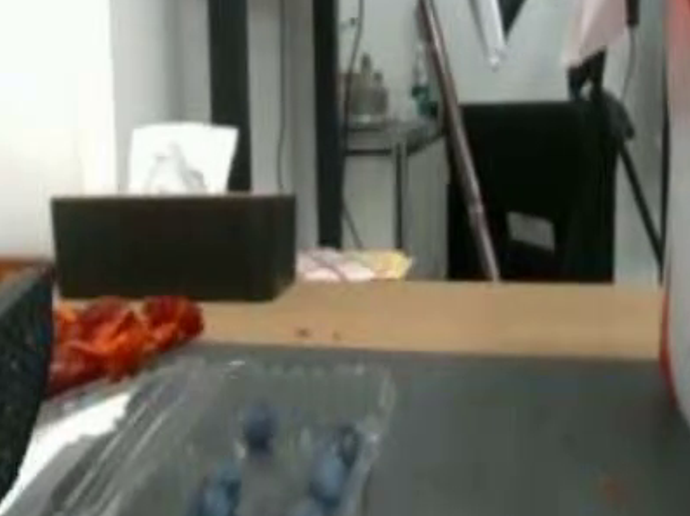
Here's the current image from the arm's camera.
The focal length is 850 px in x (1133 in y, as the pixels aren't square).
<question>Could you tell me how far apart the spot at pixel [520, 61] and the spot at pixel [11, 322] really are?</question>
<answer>I'd say 2.817m.</answer>
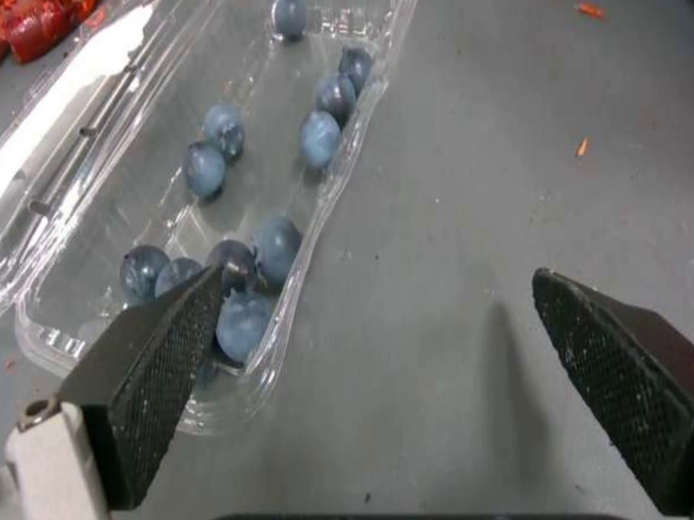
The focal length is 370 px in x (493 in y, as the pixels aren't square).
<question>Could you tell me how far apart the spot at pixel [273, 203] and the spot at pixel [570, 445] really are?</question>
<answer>I'd say 0.134m.</answer>
